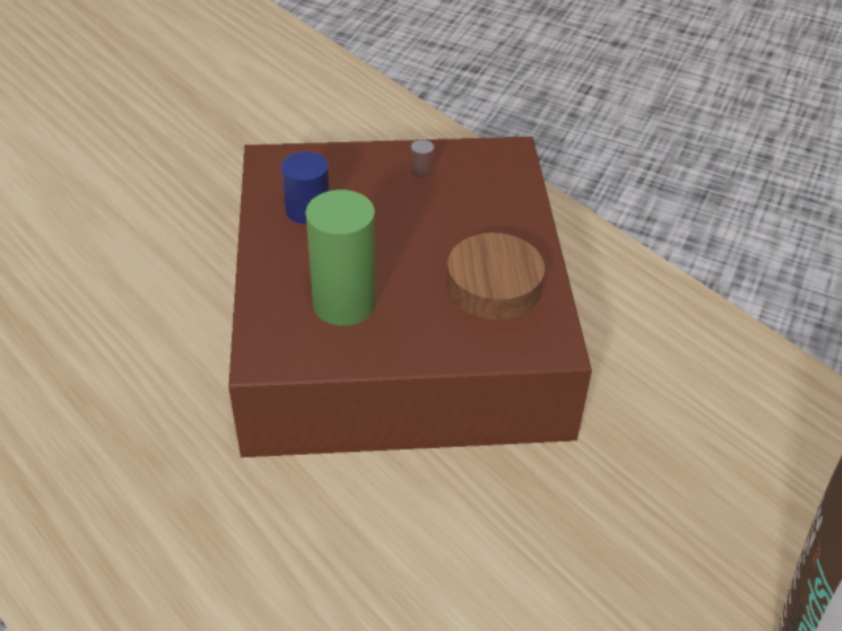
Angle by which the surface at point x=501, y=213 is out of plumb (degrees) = 90
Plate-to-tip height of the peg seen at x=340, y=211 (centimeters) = 3.1
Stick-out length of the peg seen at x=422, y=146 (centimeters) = 0.9
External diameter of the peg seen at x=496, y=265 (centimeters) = 2.5
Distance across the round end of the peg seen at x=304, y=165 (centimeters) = 1.3
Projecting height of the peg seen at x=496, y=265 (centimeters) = 0.8
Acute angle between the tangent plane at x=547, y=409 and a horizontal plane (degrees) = 90
